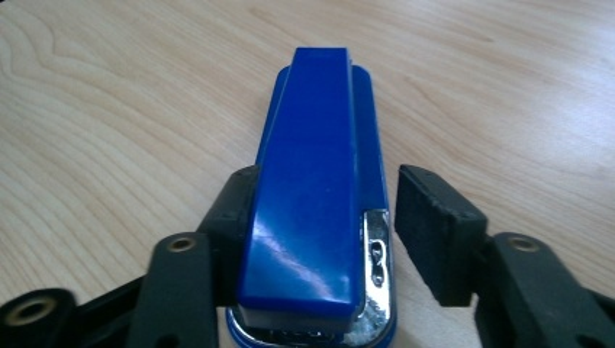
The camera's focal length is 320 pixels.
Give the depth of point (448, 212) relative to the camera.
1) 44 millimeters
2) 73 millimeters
2
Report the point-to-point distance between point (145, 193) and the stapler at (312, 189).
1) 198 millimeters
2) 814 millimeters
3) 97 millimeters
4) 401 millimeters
3
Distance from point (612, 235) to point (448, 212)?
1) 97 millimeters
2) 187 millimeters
1
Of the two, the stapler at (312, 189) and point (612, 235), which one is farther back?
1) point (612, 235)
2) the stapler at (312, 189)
1
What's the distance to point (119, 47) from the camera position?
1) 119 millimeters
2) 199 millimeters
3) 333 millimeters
2
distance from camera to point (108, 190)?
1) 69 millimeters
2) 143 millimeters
2
